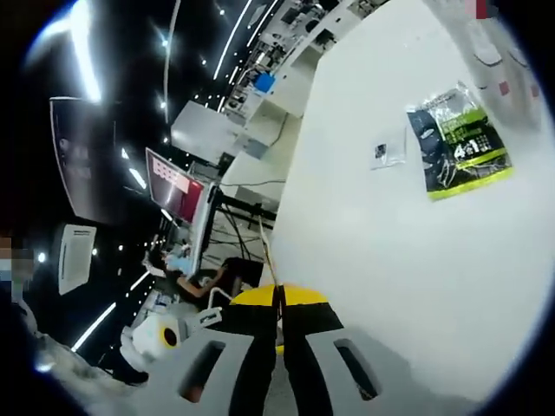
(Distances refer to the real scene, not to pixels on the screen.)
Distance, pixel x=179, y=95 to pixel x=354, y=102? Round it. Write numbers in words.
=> Four hundred eighty-six centimetres
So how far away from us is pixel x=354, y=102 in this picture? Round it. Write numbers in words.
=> Thirty-five centimetres
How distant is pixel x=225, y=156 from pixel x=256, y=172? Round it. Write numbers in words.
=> Two hundred ninety-one centimetres
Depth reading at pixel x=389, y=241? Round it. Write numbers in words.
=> Nineteen centimetres
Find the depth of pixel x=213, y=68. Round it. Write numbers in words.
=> Four hundred eight centimetres
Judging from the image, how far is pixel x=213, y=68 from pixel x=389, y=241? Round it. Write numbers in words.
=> Six hundred two centimetres
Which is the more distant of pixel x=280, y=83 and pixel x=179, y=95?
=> Pixel x=179, y=95
